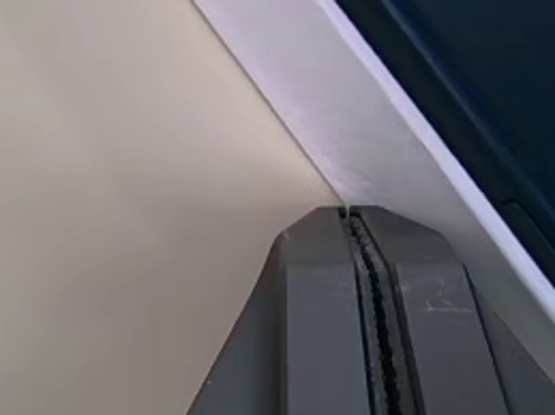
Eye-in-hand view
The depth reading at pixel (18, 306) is 8.9 cm.
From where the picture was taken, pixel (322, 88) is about 9.8 cm away.
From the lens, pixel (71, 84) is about 10.1 cm away.
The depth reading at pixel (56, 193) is 9.7 cm.
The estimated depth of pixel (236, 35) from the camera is 10.5 cm.
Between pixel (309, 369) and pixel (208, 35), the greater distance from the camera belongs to pixel (208, 35).
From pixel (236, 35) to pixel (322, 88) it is 1.5 cm.
